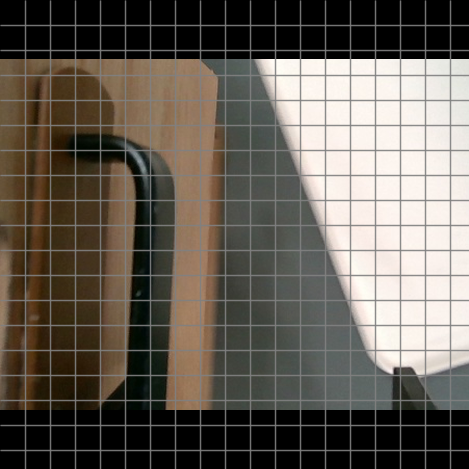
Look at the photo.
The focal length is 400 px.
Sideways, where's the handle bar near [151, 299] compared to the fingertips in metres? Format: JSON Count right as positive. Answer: {"right_m": -0.033}
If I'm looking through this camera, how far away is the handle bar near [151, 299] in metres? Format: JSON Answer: {"result_m": 0.118}
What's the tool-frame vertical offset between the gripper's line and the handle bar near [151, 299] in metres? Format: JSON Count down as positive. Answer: {"down_m": -0.039}
